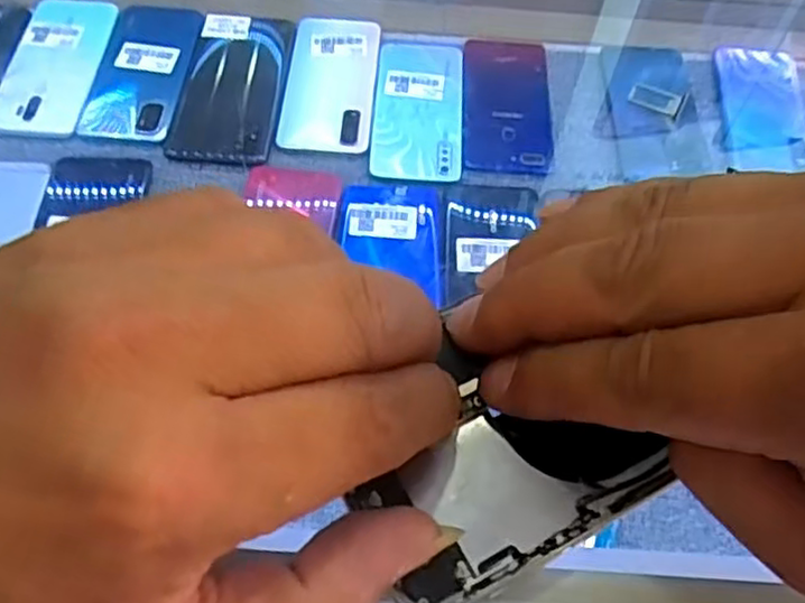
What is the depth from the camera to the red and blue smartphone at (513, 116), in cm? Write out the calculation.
Opposite edges: (508, 42), (508, 173)
Actual size across the line of sight ≈ 11.2 cm
Size in the image = 173 - 42 = 131 px
Focal length ≈ 750 px
Distance = focal length × actual size / size in the image = 750 × 11.2 / 131 = 64.1 cm
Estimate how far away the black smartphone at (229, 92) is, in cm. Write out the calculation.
Opposite edges: (251, 19), (220, 164)
Actual size across the line of sight ≈ 12.7 cm
Size in the image = √((251 - 220)² + (164 - 19)²) = 148 px
Distance = focal length × actual size / size in the image = 750 × 12.7 / 148 = 64.4 cm
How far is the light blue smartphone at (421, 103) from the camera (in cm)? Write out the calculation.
Opposite edges: (415, 42), (415, 181)
Actual size across the line of sight ≈ 11.7 cm
Size in the image = 181 - 42 = 139 px
Distance = focal length × actual size / size in the image = 750 × 11.7 / 139 = 63.1 cm
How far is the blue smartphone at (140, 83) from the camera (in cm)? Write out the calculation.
Opposite edges: (162, 7), (118, 140)
Actual size across the line of sight ≈ 11.9 cm
Size in the image = √((162 - 118)² + (140 - 7)²) = 140 px
Distance = focal length × actual size / size in the image = 750 × 11.9 / 140 = 63.8 cm
